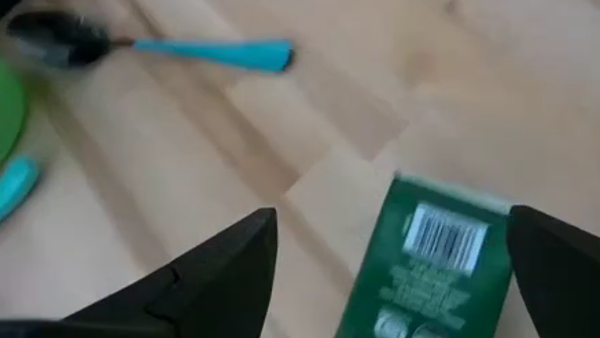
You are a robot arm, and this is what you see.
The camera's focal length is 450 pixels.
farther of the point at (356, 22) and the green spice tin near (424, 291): The point at (356, 22)
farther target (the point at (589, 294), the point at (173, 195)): The point at (173, 195)
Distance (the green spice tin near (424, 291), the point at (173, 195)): 6.1 inches
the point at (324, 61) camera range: 10.0 inches
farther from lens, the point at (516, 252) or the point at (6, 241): The point at (6, 241)
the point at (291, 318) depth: 8.7 inches
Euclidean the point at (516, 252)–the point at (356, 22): 7.4 inches
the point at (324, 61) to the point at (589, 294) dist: 8.0 inches
